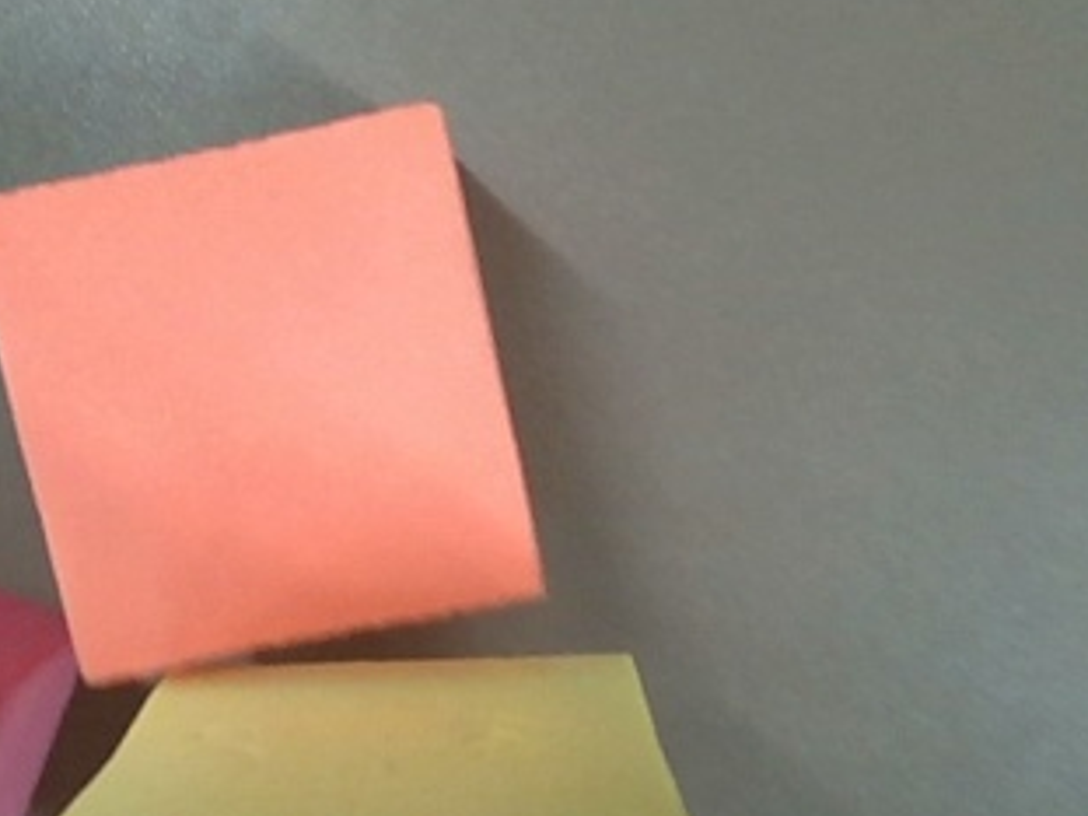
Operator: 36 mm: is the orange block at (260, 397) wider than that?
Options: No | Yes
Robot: Yes
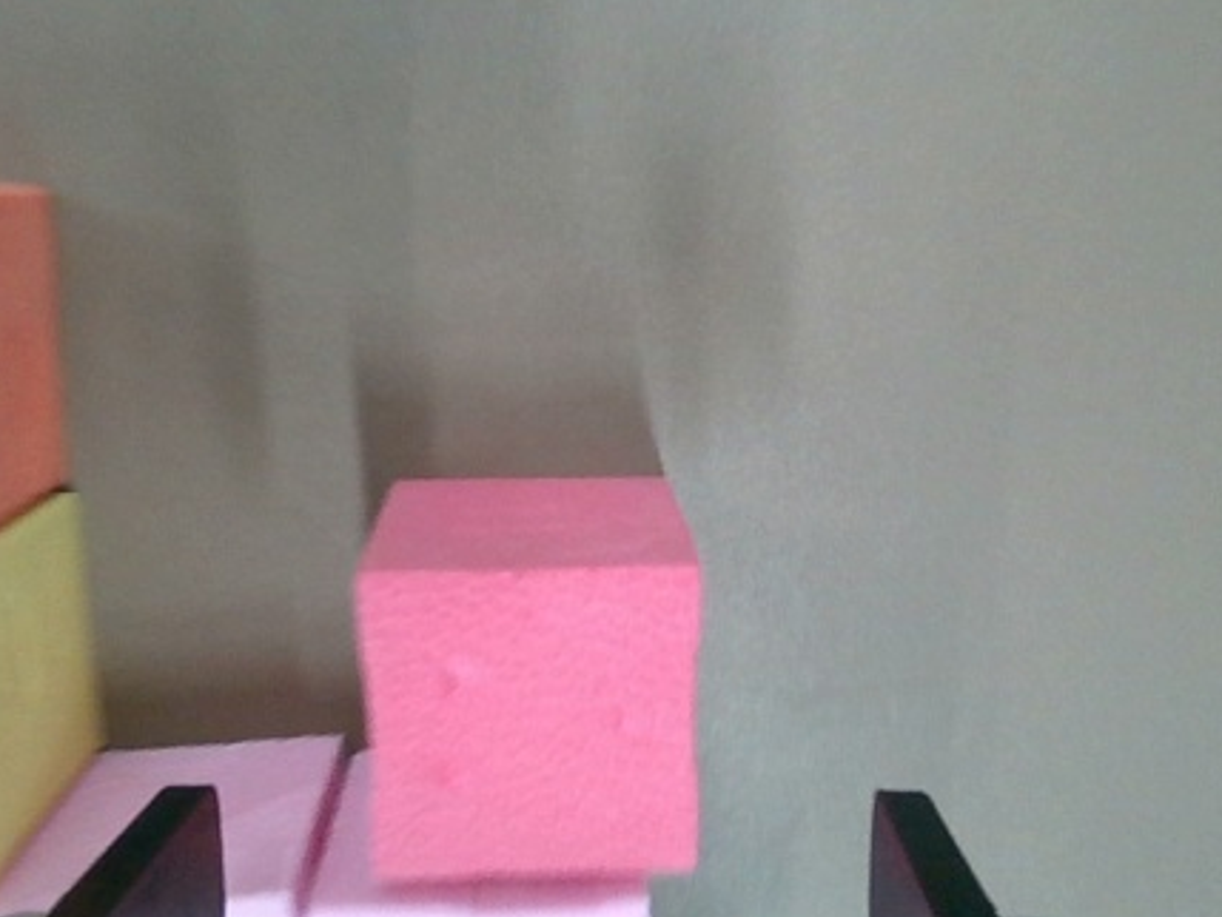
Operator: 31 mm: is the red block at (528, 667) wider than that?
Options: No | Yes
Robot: Yes
